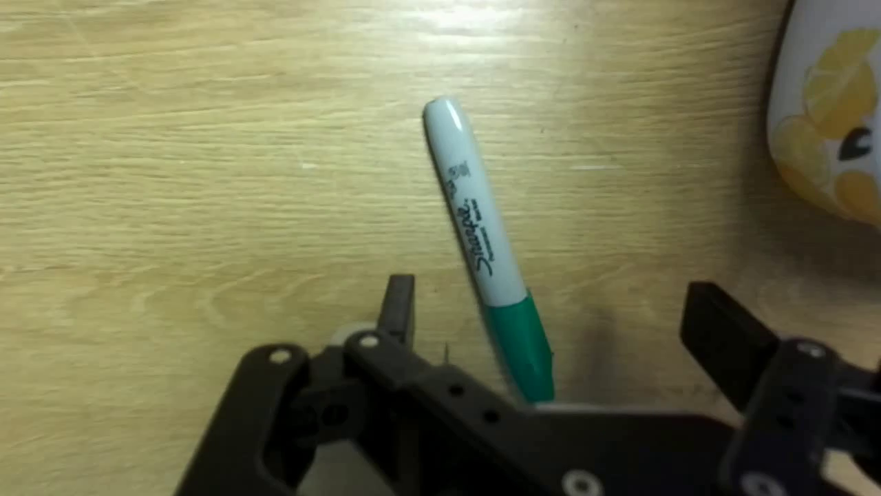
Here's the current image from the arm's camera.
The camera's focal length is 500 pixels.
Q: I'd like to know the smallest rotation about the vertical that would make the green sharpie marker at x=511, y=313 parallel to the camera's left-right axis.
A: 69°
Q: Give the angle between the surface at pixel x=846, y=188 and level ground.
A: 89°
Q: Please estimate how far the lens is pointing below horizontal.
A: 76°
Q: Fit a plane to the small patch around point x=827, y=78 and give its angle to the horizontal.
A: 88°
